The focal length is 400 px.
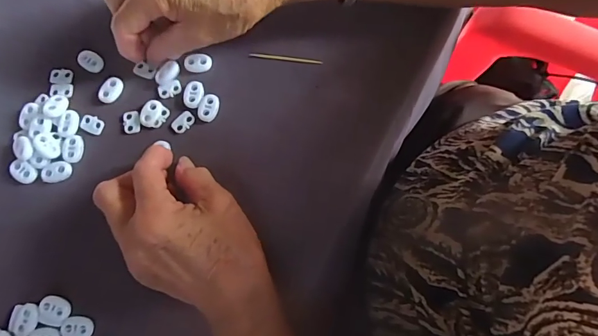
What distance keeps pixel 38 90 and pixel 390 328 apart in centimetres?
34.8

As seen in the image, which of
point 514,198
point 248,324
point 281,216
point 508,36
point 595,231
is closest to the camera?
point 595,231

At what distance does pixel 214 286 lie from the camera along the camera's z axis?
0.240m

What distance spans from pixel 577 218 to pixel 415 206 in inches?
4.54

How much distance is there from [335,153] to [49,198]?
22.7cm

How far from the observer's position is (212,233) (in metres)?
0.246

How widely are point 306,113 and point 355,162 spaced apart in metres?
0.056

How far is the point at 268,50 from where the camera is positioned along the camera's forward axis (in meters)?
0.330

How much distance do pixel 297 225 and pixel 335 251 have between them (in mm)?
41

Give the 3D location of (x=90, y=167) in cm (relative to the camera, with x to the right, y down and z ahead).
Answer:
(-16.4, -0.1, 31.1)

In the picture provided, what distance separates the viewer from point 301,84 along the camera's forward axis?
32.7 cm

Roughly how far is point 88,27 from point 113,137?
103mm

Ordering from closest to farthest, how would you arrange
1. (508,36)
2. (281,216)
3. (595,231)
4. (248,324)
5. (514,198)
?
(595,231) → (248,324) → (514,198) → (281,216) → (508,36)

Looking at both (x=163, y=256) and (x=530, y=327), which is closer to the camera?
(x=530, y=327)

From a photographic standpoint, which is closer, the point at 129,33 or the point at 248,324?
the point at 248,324

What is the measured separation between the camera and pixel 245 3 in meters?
0.272

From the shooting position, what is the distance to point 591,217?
209 mm

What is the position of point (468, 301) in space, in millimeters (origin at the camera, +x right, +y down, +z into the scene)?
(110, 87, 264)

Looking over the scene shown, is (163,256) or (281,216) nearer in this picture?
(163,256)

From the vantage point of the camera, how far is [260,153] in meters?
0.315

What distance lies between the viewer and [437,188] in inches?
12.24

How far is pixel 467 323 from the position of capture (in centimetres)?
26.1

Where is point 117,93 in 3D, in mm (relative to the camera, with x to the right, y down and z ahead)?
(-150, -61, 324)
